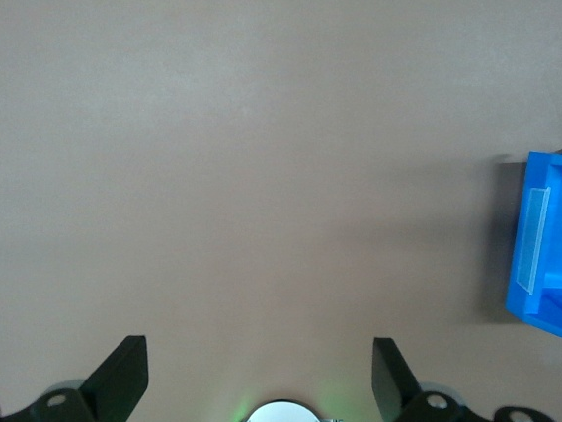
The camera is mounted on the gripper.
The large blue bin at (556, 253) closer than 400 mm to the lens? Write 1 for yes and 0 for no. 0
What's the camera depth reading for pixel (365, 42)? approximately 547 mm
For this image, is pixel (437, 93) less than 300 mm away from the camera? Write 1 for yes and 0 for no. 0
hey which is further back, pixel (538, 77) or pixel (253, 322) pixel (253, 322)
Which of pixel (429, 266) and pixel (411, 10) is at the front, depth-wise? pixel (411, 10)
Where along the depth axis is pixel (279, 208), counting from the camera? approximately 616 mm
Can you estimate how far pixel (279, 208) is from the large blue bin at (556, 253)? approximately 438 mm
